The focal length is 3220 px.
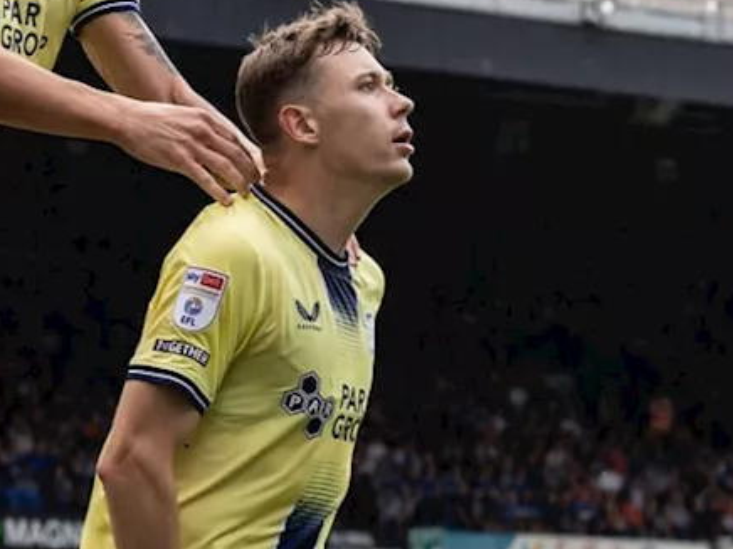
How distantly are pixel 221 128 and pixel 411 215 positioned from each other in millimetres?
33416

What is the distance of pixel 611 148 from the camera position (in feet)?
127

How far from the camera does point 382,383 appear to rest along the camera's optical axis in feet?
126

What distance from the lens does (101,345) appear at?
36.4 meters

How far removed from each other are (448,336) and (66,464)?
6.42m

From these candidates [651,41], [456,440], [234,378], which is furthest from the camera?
[456,440]

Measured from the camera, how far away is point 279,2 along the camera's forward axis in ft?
98.5

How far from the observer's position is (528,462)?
38.2 meters

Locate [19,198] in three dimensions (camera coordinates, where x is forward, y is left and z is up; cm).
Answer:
(3661, 396, 86)

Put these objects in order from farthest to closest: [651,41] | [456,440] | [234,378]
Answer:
[456,440]
[651,41]
[234,378]

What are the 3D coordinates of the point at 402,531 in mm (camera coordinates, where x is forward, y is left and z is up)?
(36185, -403, -2880)

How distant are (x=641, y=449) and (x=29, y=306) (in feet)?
26.9

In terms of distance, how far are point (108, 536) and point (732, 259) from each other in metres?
34.9

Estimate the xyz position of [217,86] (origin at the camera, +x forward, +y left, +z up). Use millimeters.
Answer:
(33284, 1538, 1947)

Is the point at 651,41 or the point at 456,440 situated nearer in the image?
the point at 651,41

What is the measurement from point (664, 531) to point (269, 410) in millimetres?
31951

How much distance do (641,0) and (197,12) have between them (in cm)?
486

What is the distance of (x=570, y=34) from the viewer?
31637mm

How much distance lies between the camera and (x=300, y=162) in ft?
23.6

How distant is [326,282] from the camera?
7.23 meters

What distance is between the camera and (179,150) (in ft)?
21.3

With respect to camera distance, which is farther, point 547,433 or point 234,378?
point 547,433

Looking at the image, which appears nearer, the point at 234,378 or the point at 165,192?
the point at 234,378
